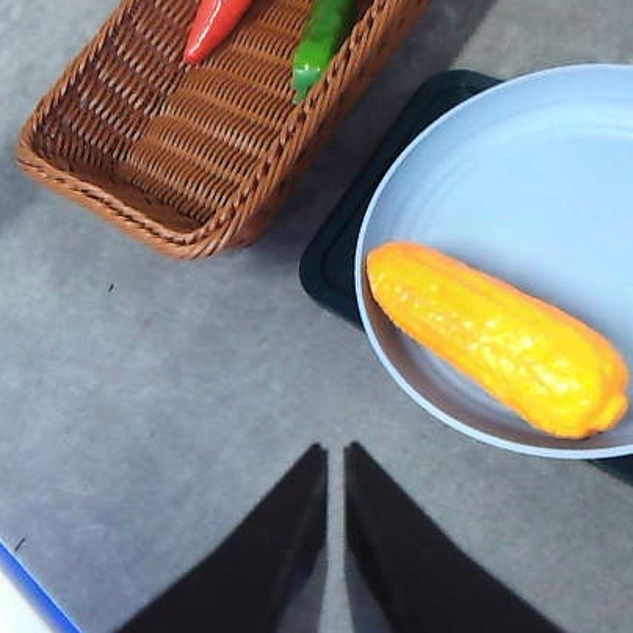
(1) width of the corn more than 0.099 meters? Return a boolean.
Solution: false
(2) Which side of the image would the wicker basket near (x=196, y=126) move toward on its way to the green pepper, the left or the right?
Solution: right
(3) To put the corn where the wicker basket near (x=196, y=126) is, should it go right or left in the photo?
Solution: left
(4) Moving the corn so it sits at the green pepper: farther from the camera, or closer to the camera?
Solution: farther
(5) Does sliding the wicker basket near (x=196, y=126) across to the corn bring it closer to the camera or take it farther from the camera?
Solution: closer
